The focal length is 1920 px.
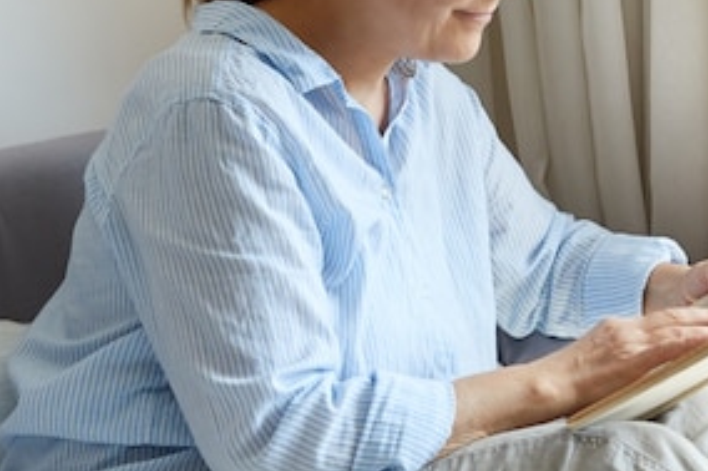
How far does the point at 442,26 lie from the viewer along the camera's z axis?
5.31 ft

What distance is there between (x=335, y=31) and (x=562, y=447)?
0.44 meters

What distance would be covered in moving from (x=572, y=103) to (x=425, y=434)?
805mm

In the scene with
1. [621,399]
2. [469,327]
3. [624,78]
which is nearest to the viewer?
[621,399]

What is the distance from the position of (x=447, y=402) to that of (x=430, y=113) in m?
0.36

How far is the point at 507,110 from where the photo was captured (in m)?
2.41

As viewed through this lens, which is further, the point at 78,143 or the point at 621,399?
the point at 78,143

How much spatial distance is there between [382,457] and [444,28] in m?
0.39

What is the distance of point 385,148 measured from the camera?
65.1 inches

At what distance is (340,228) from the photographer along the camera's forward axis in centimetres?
155

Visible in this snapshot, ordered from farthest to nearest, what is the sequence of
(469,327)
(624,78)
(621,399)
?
(624,78) → (469,327) → (621,399)

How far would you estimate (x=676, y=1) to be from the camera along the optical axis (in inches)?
79.7

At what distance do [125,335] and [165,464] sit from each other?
11 cm

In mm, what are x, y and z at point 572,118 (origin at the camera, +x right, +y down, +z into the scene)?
(250, -135, 2194)

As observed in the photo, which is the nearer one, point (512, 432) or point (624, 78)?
point (512, 432)

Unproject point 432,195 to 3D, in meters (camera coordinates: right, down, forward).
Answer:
(0.07, -0.04, 1.74)

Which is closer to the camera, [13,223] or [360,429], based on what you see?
[360,429]

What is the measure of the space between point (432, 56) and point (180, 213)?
0.30 metres

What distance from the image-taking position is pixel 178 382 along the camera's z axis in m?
1.48

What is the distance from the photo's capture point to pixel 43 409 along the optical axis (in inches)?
62.7

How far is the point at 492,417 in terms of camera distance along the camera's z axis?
1.54m

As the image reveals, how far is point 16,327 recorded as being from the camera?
177 cm

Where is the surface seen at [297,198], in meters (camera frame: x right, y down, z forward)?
(-0.04, -0.03, 1.50)
